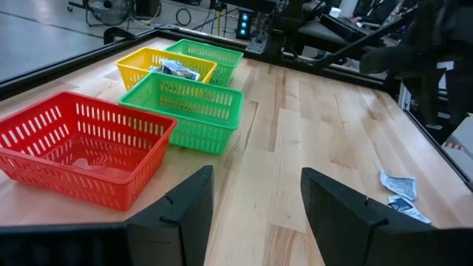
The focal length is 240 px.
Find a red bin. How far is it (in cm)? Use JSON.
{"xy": [82, 148], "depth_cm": 31.6}
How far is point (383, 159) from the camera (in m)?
0.415
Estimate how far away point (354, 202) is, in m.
0.072
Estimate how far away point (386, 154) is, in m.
0.431
